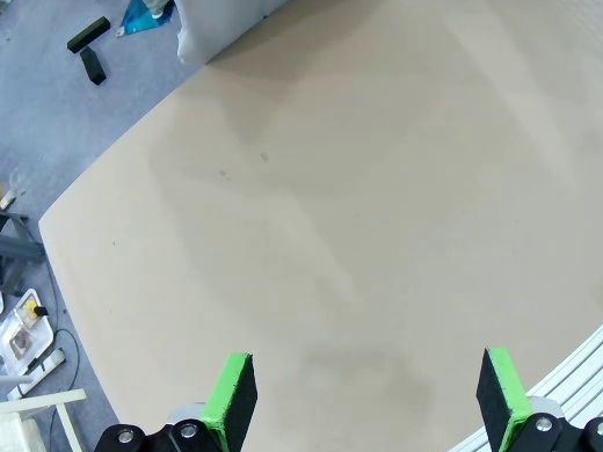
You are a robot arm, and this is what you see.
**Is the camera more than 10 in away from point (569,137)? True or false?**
true

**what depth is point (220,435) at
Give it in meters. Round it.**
approx. 0.10 m

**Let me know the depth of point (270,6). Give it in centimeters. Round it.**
approx. 54 cm

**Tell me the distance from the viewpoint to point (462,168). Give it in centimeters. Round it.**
approx. 45 cm

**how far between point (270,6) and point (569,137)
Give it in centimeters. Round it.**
approx. 43 cm

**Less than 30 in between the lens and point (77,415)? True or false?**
false

